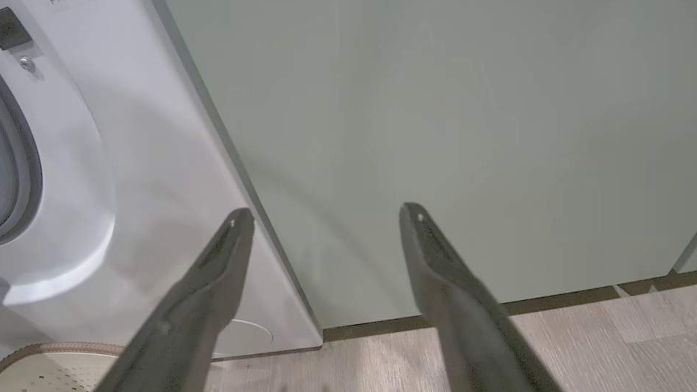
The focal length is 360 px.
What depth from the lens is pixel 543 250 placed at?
0.37m

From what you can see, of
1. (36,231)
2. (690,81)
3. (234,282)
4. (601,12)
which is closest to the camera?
(234,282)

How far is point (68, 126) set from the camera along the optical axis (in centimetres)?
24.2

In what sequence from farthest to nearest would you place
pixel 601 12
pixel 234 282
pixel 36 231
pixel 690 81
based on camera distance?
pixel 36 231, pixel 690 81, pixel 601 12, pixel 234 282

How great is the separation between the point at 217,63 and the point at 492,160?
0.687 ft

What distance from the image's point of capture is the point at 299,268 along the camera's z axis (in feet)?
1.16

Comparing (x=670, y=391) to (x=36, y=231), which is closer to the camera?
(x=36, y=231)

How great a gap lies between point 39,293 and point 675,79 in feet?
1.98

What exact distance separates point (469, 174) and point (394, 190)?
60 mm

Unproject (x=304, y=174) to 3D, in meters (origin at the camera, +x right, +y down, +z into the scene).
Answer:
(-0.034, -0.017, 0.271)

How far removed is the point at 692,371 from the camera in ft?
1.44

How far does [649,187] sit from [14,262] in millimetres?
622

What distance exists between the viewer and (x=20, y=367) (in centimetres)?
42.6

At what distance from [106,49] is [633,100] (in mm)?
348

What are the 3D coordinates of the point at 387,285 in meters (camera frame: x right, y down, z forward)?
(0.041, 0.094, 0.391)

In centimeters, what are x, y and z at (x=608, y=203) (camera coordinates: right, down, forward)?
(23.4, 0.6, 33.3)

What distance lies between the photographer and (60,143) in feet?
0.83

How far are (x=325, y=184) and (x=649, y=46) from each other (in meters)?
0.23

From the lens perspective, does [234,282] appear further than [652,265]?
No

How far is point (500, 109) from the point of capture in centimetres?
24.8

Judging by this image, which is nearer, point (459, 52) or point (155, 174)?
point (459, 52)

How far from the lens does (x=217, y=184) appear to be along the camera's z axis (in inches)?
10.65

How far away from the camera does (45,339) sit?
0.43m
